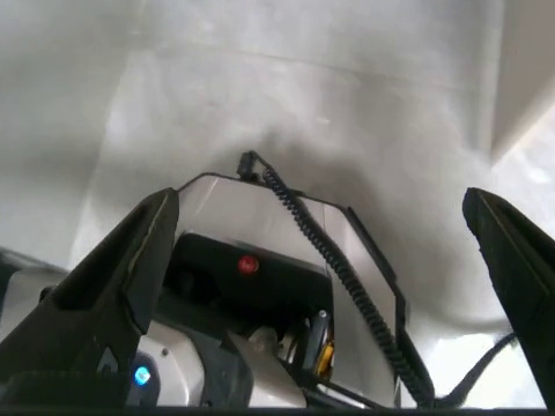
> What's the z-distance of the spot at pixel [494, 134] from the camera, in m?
That's 0.655 m.
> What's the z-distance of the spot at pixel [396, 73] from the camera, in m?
That's 0.749 m.
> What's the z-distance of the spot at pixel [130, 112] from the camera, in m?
That's 1.002 m.
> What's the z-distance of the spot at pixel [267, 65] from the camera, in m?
That's 0.863 m.
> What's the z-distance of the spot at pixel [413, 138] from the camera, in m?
That's 0.721 m.
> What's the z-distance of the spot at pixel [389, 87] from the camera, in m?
That's 0.751 m.
